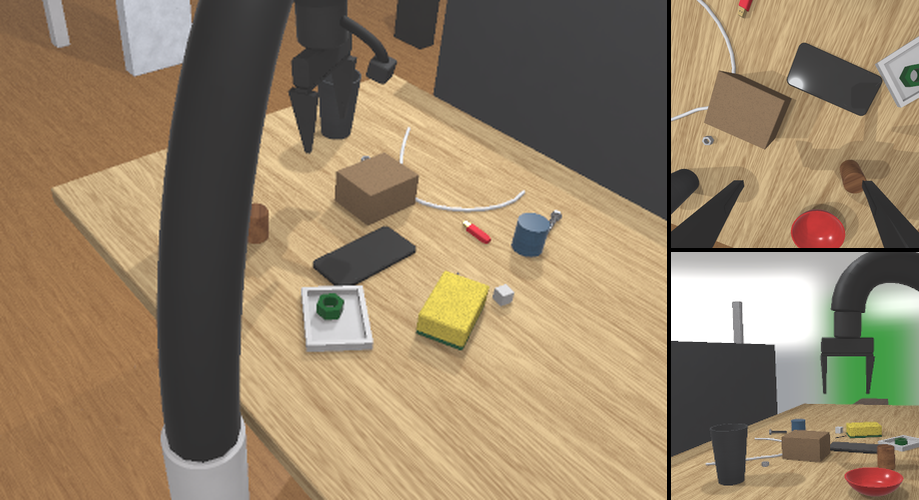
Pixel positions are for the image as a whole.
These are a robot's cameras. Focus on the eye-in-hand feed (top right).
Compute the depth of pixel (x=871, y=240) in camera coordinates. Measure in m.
0.310 m
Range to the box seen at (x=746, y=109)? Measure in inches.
9.0 in
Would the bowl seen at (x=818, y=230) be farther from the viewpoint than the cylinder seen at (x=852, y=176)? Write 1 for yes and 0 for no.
1
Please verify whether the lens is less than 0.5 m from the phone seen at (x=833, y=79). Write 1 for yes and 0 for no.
1
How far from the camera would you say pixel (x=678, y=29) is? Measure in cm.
27.6 cm
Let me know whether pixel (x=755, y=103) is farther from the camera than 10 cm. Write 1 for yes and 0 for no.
1
